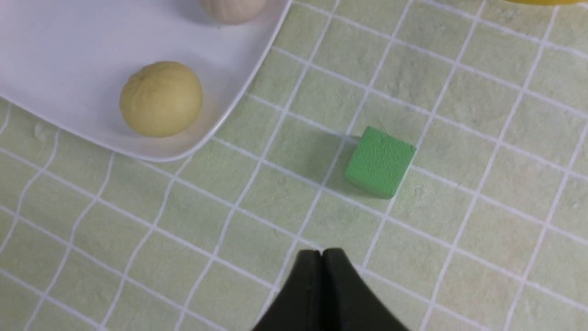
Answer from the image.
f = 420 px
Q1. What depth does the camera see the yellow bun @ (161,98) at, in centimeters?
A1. About 27.1 centimeters

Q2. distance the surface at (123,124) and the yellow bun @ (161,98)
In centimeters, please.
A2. About 5.9 centimeters

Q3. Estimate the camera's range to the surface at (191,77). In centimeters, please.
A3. About 28.4 centimeters

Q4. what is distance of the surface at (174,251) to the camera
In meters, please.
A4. About 0.298 meters

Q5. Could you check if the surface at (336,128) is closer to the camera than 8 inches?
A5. Nope

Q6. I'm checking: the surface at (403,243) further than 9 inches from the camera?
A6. Yep

